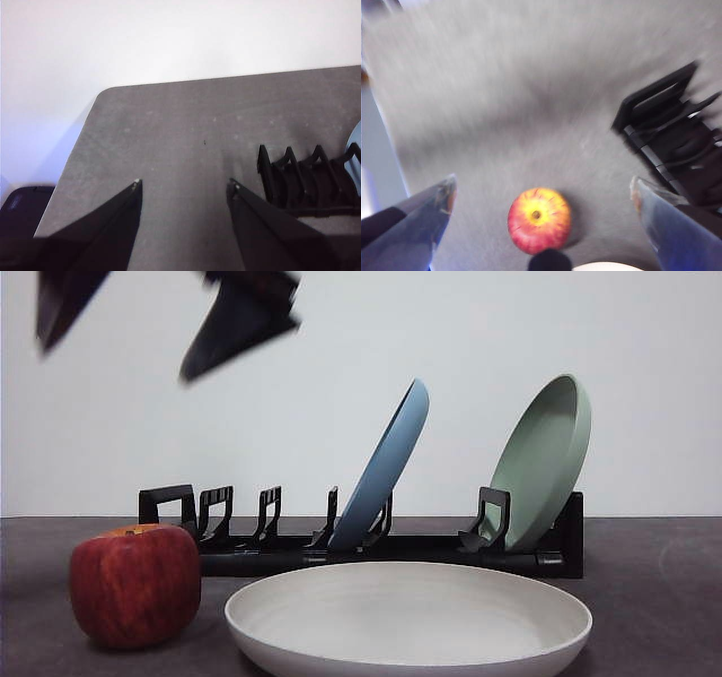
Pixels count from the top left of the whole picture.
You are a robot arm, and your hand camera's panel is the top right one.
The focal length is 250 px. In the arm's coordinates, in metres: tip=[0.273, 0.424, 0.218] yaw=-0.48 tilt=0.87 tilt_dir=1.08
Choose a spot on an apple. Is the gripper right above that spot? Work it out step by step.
Apple: at (540, 219)
Going straight down, the gripper lands at: (541, 227)
Offset right in the picture ≈ -0.002 m
Offset up in the picture ≈ 0.008 m
Picture right, in the arm's axes = (cos(yaw), sin(yaw)) = (cos(-0.48), sin(-0.48)) = (0.887, -0.462)
Picture up, in the arm's axes = (-sin(yaw), cos(yaw)) = (0.462, 0.887)
Move = offset right × picture right + offset up × picture up = -0.002 × (0.887, -0.462) + 0.008 × (0.462, 0.887) = (0.002, 0.008) m
Goal = tip + move = (0.273, 0.424) + (0.002, 0.008) = (0.275, 0.432) m
Distance to move = √(0.002² + 0.008²) = 0.008 m
Lined up (within 0.02 m)? 0.008 < 0.02, so yes
